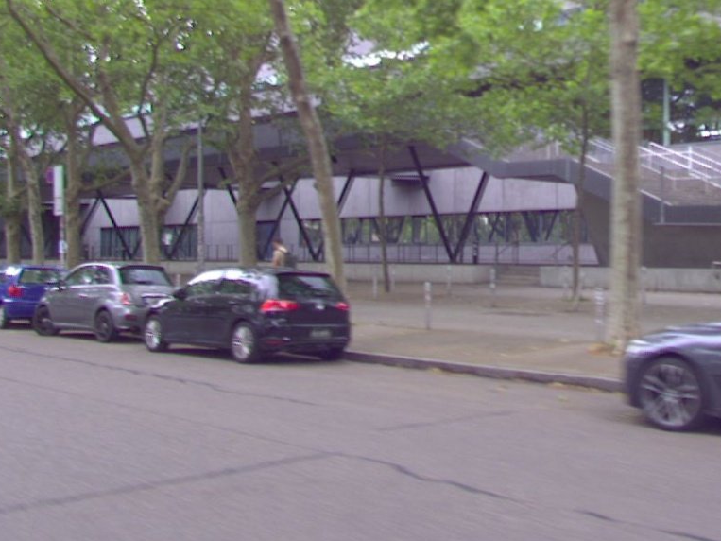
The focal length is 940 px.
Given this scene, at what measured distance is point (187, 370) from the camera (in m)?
13.5

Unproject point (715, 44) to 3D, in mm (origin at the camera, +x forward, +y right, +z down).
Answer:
(18316, 7245, -4487)

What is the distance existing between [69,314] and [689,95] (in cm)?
1309

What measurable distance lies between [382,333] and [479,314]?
415cm

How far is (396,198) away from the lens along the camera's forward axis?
185ft

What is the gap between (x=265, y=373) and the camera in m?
13.2

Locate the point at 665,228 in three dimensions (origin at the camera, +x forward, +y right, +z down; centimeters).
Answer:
(2942, 986, -130)

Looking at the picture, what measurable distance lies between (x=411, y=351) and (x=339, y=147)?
2590 centimetres

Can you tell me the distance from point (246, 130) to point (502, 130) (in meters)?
9.87

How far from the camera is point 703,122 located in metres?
21.0

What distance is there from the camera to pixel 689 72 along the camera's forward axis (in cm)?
1902

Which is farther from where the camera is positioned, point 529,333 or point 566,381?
point 529,333

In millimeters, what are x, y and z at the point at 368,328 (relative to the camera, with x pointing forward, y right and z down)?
(18356, 195, 1085)

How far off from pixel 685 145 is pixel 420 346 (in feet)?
95.9

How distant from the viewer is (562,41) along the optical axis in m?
19.8

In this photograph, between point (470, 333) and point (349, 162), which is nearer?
point (470, 333)

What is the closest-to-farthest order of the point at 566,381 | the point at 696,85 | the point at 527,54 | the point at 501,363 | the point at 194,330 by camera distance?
the point at 566,381, the point at 501,363, the point at 194,330, the point at 696,85, the point at 527,54

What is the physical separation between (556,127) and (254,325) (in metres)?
15.1

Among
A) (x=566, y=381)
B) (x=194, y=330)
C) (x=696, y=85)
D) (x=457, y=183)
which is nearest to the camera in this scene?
(x=566, y=381)

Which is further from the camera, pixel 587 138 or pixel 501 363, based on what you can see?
pixel 587 138

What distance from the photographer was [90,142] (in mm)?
46344

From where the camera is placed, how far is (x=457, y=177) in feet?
171

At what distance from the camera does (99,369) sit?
44.2 ft
